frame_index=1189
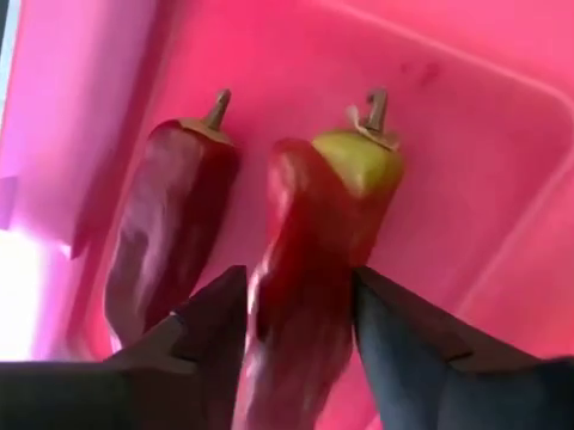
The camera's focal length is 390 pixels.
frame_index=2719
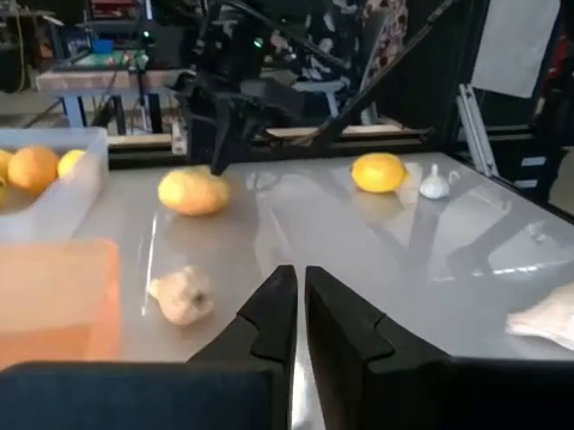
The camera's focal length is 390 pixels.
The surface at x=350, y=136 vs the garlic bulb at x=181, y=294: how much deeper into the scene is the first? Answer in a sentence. The gap is 15 inches.
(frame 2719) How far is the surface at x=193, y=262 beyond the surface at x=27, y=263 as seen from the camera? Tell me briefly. Estimated 4 inches.
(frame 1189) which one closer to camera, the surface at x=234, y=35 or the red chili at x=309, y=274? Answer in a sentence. The red chili at x=309, y=274 is nearer the lens.
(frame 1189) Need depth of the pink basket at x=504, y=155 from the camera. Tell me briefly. 5 inches.
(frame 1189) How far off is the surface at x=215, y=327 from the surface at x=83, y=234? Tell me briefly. Roughly 6 inches.
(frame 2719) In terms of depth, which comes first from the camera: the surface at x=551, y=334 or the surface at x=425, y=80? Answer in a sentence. I'd say the surface at x=551, y=334.
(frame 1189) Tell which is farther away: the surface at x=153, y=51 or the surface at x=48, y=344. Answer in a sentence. The surface at x=48, y=344 is deeper.
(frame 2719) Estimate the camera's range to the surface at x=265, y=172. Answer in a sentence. I'd say 21 inches.
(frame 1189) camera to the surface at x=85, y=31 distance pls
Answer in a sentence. It's roughly 5 inches from the lens.
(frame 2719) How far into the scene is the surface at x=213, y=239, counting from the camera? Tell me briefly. Roughly 15 inches.
